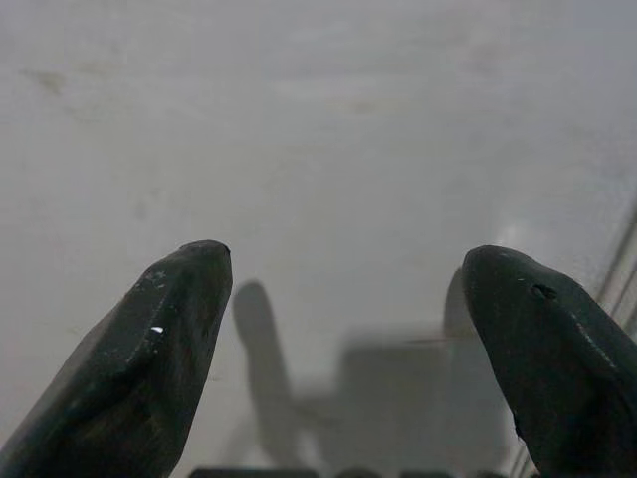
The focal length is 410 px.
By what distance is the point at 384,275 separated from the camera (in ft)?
0.442

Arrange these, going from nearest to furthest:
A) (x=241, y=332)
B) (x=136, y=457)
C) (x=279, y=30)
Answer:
(x=136, y=457)
(x=279, y=30)
(x=241, y=332)

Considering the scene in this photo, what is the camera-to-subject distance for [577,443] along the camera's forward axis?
6.4 cm

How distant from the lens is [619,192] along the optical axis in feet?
0.385

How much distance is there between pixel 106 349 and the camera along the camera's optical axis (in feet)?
0.197

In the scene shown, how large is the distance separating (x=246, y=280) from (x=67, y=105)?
0.080 metres

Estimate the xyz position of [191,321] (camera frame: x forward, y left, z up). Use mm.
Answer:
(74, 24, -15)

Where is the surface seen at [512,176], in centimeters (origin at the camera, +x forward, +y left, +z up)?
(11.8, -5.6, 1.9)

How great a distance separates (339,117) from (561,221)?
0.242 ft

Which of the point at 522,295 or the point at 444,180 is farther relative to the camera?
the point at 444,180

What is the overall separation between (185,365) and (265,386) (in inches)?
3.81

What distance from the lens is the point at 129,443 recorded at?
6.1cm

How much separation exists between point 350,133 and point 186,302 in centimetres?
7.2

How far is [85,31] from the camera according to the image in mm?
120

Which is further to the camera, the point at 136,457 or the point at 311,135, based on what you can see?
the point at 311,135

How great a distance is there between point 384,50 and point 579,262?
88 mm

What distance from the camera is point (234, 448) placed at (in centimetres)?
17.7

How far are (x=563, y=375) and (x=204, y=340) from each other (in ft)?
0.216

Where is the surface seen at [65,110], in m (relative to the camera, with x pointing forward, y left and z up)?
(0.129, 0.082, 0.042)

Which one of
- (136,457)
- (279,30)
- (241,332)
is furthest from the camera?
(241,332)

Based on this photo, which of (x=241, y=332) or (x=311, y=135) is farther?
(x=241, y=332)

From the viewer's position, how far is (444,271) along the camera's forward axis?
0.130m

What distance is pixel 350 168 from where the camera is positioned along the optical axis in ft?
0.405
